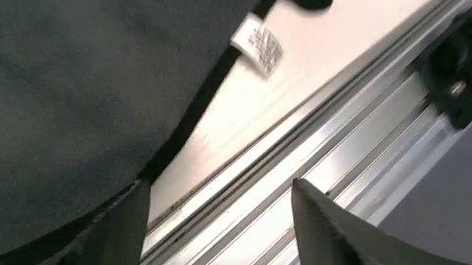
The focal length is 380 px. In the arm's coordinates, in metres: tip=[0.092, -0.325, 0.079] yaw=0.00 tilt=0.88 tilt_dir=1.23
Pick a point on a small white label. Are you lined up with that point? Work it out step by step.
Small white label: at (253, 38)
Spot straight below the gripper: (180, 163)
Offset right in the image ≈ 0.044 m
Offset up in the image ≈ 0.074 m
Image right, in the arm's axes = (cos(yaw), sin(yaw)) = (cos(0.00), sin(0.00)) = (1.000, 0.000)
Image up, in the arm's axes = (-sin(yaw), cos(yaw)) = (0.000, 1.000)
Move = offset right × image right + offset up × image up = 0.044 × (1.000, 0.000) + 0.074 × (0.000, 1.000) = (0.044, 0.074) m
New position = tip + move = (0.092, -0.325) + (0.044, 0.074) = (0.136, -0.251) m
Distance to move = √(0.044² + 0.074²) = 0.086 m
Lined up (within 0.02 m)? 0.086 ≥ 0.02, so no
